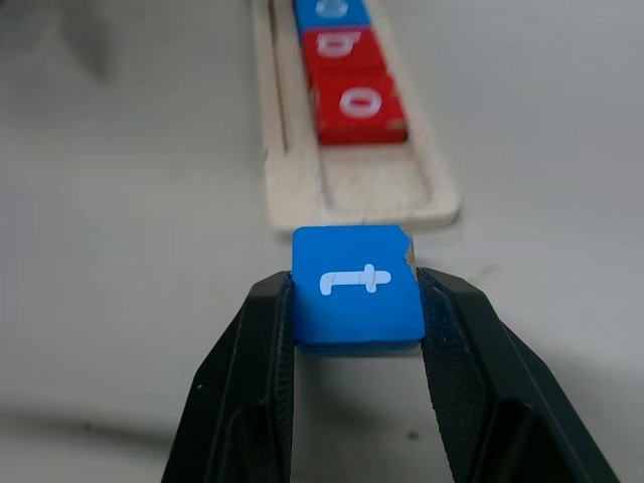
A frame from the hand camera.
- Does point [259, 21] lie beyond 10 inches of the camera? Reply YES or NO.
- NO
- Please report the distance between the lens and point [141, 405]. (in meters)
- about 0.090 meters
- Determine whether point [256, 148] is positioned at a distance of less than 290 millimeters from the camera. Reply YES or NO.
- YES
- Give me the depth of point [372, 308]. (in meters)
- about 0.088 meters
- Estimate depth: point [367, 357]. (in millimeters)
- about 100 millimeters
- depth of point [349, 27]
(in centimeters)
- about 16.0 centimeters
